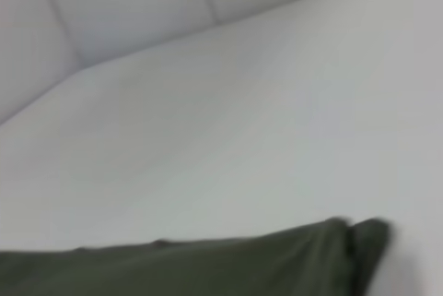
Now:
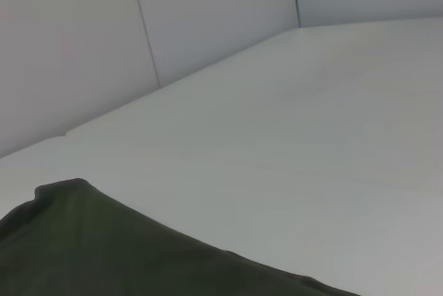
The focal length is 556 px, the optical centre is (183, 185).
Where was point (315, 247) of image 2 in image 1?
[85, 224]
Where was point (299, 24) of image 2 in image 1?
[80, 65]
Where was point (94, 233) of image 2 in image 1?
out of view
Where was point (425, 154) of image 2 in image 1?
[163, 141]
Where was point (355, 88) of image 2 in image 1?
[120, 107]
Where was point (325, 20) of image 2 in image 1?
[99, 58]
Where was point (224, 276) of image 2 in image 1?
[17, 265]
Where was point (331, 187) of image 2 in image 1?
[98, 182]
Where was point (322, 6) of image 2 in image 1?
[93, 47]
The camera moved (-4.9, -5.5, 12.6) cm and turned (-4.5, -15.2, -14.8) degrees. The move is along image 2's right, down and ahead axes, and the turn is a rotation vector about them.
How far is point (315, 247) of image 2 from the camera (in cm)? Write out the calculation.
Same point in image 1: (85, 224)
Lens distortion: small
Without the rotation = (85, 224) rotated by (4.5, 15.2, 14.8) degrees = (231, 173)
Shift in x = 231 - 315 = -84 px
Pixels from centre = 231 - 183 = 48 px
Depth = (focal length * move right - pixels from centre * move ahead) / shift = (556 * (-4.9) - 48 * 12.6) / (-84) = (-2724.4 - 604.8) / (-84) = -3329.2 / (-84) = 39.6 cm
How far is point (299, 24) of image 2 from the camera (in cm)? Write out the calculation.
Same point in image 1: (80, 65)
Lens distortion: small
Without the rotation = (80, 65) rotated by (4.5, 15.2, 14.8) degrees = (267, 16)
Shift in x = 267 - 299 = -32 px
Pixels from centre = 267 - 183 = 84 px
Depth = (focal length * move right - pixels from centre * move ahead) / shift = (556 * (-4.9) - 84 * 12.6) / (-32) = (-2724.4 - 1058.4) / (-32) = -3782.8 / (-32) = 118.2 cm
